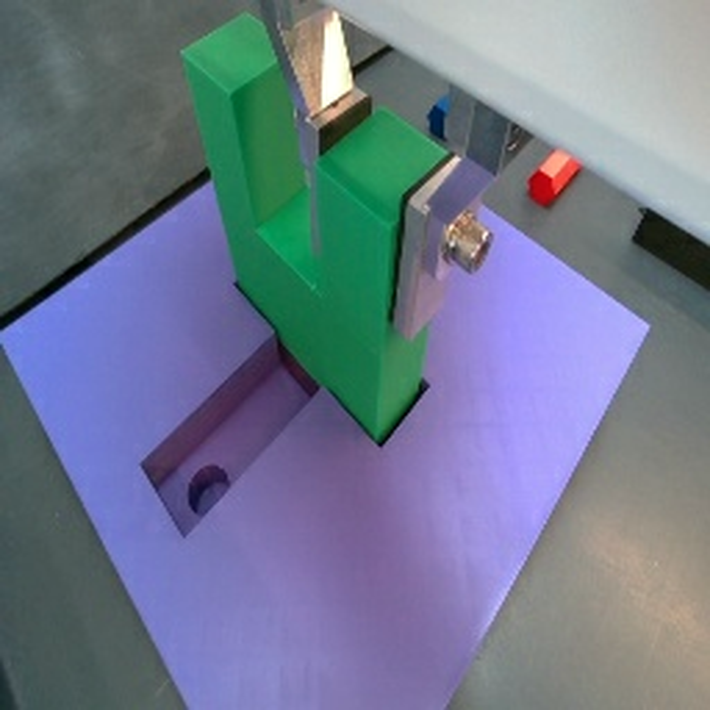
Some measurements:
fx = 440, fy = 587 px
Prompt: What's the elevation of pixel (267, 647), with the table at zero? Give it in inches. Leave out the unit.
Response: 2.1

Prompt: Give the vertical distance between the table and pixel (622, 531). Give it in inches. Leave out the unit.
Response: 0.0

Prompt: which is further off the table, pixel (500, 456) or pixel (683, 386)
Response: pixel (500, 456)

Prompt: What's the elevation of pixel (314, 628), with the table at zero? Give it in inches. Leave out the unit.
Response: 2.1

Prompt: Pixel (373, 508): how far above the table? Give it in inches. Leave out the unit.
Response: 2.1

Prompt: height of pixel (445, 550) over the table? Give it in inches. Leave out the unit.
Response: 2.1

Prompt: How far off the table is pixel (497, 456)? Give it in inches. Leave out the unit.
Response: 2.1

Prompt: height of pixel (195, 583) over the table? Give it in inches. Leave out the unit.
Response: 2.1

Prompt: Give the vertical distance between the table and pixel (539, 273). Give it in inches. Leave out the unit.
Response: 2.1

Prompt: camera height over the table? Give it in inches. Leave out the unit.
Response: 8.6

